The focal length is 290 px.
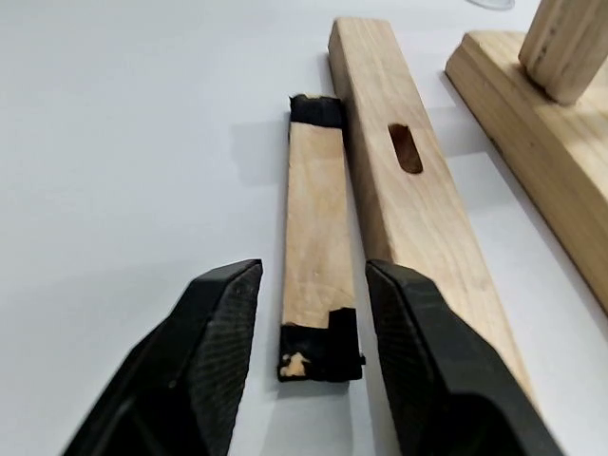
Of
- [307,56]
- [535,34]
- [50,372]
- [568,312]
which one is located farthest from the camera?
[307,56]

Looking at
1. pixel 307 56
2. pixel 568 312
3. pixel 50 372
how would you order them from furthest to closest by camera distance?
1. pixel 307 56
2. pixel 568 312
3. pixel 50 372

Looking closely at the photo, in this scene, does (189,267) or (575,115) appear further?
(575,115)

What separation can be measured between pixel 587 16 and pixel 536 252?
0.098 metres

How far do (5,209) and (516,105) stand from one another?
0.233m

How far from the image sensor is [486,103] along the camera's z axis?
0.525ft

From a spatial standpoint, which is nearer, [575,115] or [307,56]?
[575,115]

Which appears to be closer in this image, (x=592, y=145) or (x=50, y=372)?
(x=50, y=372)

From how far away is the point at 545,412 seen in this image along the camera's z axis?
0.096 m

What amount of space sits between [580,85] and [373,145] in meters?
0.104

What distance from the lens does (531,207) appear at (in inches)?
5.53

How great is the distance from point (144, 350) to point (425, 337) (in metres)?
0.055

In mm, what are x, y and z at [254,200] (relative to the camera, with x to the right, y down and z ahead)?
(-25, -21, 126)

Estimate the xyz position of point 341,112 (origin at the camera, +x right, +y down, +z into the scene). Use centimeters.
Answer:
(1.7, -7.3, 15.5)

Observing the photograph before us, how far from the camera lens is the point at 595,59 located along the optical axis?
12.1cm

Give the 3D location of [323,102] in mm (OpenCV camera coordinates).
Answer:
(7, -73, 144)

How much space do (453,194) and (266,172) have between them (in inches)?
3.21

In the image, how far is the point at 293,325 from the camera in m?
0.093

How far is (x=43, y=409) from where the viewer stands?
3.25 inches

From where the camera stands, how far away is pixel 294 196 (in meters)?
0.116

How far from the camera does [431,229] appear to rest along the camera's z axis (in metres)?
0.107

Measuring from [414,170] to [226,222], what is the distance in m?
0.082

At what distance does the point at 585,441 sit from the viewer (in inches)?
3.64
